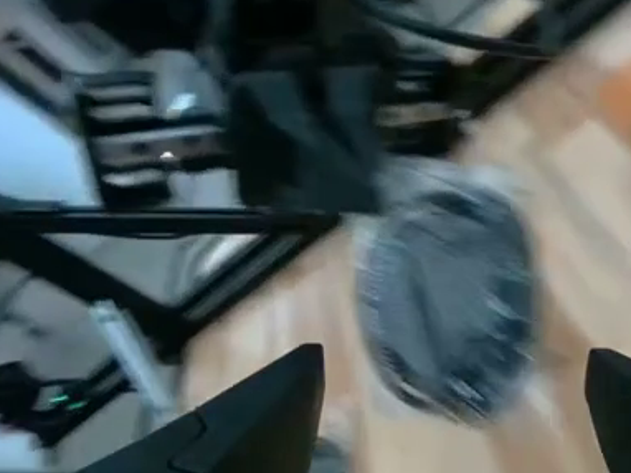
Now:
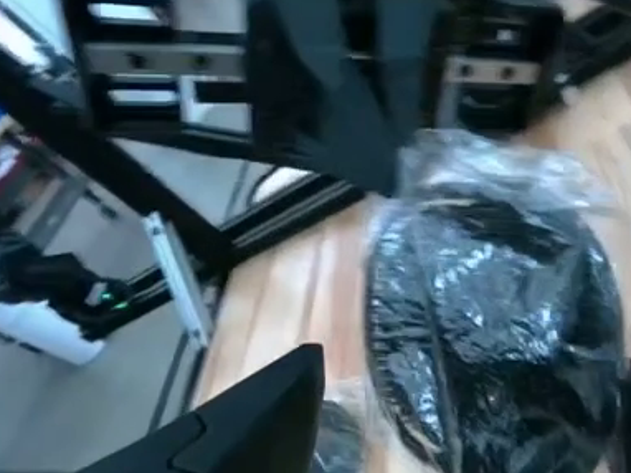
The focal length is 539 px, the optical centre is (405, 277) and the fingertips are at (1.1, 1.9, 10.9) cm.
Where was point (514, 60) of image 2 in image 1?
[427, 102]
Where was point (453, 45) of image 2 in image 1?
[380, 98]
